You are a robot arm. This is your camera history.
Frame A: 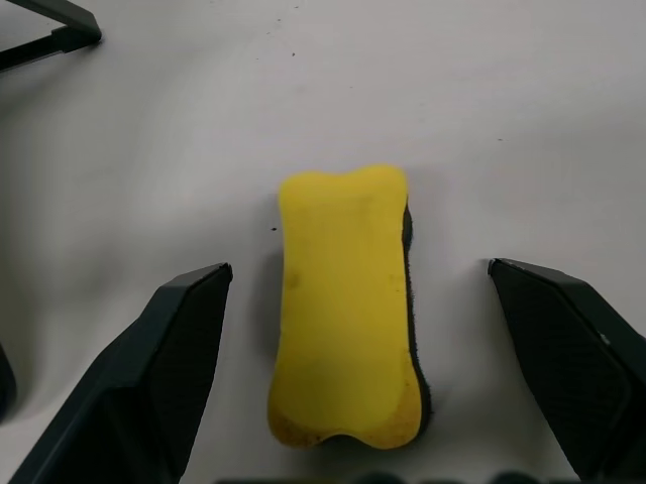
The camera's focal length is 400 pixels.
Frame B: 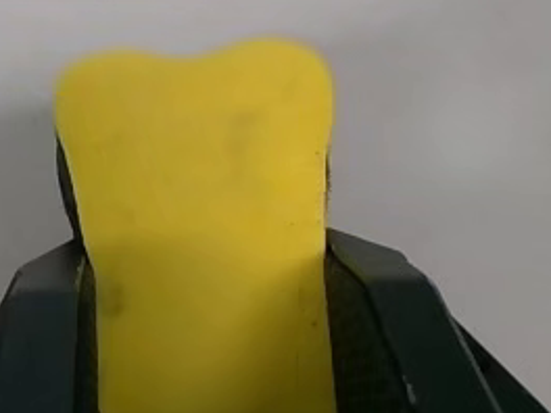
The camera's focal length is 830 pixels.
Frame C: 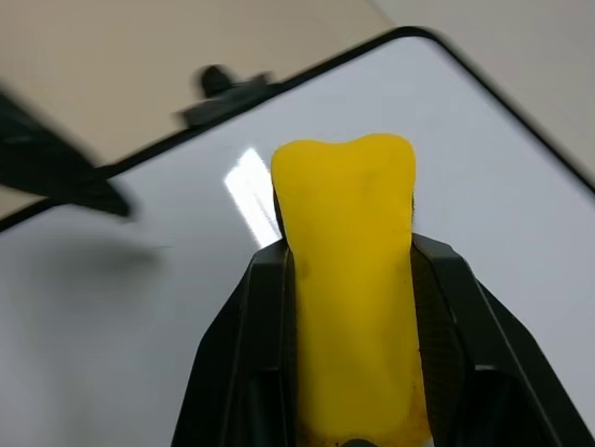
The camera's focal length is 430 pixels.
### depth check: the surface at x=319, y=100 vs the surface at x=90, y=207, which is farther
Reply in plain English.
The surface at x=319, y=100 is farther.

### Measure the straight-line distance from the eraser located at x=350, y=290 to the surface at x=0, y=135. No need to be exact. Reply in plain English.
Somewhere around 82 millimeters.

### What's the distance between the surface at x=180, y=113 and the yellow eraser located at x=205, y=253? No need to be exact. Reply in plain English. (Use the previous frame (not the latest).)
Estimated: 19 millimeters.

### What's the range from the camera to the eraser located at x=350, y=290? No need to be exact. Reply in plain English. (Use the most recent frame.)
Around 88 millimeters.

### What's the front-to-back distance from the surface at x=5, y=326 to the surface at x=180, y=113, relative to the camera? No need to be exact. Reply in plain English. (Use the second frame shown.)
Something like 27 millimeters.

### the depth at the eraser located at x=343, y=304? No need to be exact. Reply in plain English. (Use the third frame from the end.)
I'd estimate 92 millimeters.

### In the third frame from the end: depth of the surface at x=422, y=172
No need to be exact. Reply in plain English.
124 millimeters from the camera.

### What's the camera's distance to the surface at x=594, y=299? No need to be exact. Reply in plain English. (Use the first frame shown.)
Maybe 71 millimeters.

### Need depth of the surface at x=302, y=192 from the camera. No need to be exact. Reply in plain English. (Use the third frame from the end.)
109 millimeters from the camera.

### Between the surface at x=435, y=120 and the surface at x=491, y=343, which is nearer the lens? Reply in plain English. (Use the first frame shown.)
The surface at x=491, y=343 is nearer the lens.

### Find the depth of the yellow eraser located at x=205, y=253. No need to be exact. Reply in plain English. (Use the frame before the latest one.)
That's 90 millimeters.

